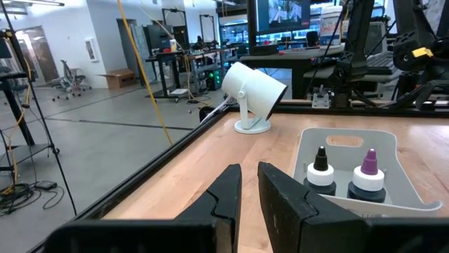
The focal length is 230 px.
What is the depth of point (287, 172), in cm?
43.7
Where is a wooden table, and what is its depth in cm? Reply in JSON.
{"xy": [211, 165], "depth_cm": 48.2}
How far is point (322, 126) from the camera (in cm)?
62.8
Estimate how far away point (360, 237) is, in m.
0.04
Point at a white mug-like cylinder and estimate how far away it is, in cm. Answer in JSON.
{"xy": [252, 95], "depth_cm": 58.1}
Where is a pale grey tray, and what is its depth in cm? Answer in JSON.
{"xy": [393, 150], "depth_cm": 34.1}
